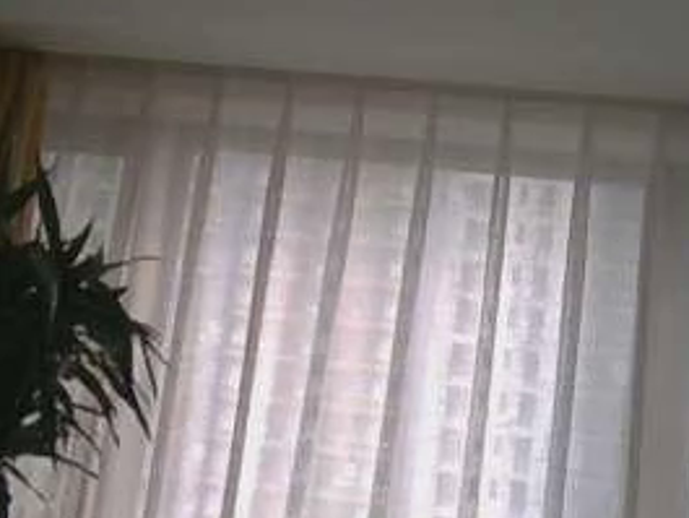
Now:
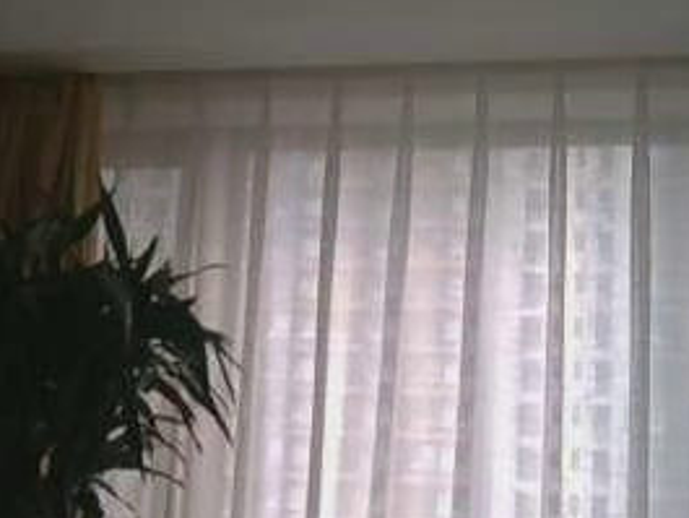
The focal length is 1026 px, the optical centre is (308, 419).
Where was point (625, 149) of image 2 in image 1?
[567, 186]
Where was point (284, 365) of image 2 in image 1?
[213, 369]
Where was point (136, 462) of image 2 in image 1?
[50, 450]
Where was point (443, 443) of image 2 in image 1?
[364, 461]
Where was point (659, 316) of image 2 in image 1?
[586, 352]
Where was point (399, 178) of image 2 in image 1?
[343, 191]
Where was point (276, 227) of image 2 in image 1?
[216, 228]
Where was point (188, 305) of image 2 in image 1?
[117, 295]
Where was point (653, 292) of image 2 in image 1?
[583, 328]
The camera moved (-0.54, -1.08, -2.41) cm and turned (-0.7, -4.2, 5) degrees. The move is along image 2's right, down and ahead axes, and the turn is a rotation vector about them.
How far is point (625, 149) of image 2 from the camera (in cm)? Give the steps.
Same point in image 1: (567, 186)
Lens distortion: small
With the camera's turn undone = (567, 186) rotated by (0.7, 4.2, -5) degrees = (627, 142)
Shift in y = 142 - 149 = -7 px, too small to triangulate
Depth ≈ 251.1 cm
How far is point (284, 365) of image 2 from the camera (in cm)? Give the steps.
Same point in image 1: (213, 369)
Lens distortion: small
With the camera's turn undone = (213, 369) rotated by (0.7, 4.2, -5) degrees = (284, 362)
Shift in y = 362 - 365 = -3 px, too small to triangulate
Depth ≈ 259.0 cm
